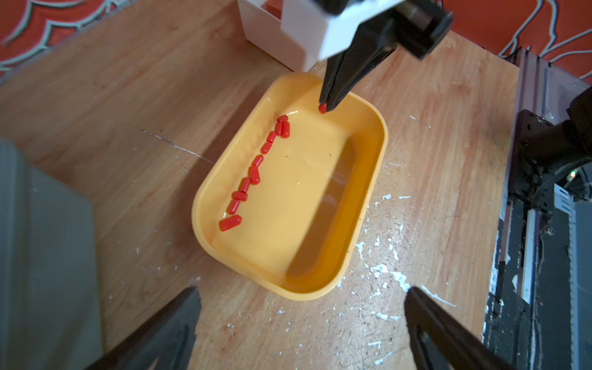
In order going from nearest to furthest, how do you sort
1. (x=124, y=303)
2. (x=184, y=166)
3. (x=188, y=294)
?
(x=188, y=294) < (x=124, y=303) < (x=184, y=166)

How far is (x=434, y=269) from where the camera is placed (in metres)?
0.279

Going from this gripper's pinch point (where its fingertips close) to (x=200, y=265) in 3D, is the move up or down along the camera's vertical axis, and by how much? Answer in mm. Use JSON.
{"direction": "down", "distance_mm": 43}

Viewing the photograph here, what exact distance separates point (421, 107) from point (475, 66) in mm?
205

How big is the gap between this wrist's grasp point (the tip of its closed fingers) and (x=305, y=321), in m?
0.174

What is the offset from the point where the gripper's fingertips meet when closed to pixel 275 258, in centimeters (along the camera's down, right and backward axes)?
(4.0, -2.8, -15.9)

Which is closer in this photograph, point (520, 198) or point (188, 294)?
point (188, 294)

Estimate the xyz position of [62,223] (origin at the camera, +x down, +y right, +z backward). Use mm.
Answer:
(37, -213, -187)

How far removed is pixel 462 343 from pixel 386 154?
0.298 m

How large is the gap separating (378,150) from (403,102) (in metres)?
0.170

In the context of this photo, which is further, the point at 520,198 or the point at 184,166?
the point at 520,198

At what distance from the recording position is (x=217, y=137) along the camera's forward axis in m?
0.302

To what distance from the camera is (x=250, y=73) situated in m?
0.352

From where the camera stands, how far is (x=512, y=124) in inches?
15.88

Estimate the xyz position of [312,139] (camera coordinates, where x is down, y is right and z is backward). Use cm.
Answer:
(-5.9, 2.2, -32.2)

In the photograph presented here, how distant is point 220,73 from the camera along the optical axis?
345 millimetres

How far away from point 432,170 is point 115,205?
449 mm

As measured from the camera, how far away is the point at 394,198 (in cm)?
30.8

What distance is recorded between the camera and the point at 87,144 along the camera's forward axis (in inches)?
10.76

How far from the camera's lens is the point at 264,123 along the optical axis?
288mm

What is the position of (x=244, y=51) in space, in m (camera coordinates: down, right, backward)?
(-0.214, -0.095, -0.369)

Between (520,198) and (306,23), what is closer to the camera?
(306,23)

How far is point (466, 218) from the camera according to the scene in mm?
313

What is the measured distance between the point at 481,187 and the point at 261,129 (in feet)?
1.184

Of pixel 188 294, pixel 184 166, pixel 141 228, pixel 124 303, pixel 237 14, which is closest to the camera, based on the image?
pixel 188 294

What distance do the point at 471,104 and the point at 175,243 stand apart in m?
0.552

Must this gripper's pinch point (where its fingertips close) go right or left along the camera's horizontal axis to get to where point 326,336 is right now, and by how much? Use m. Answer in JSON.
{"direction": "right", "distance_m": 0.032}
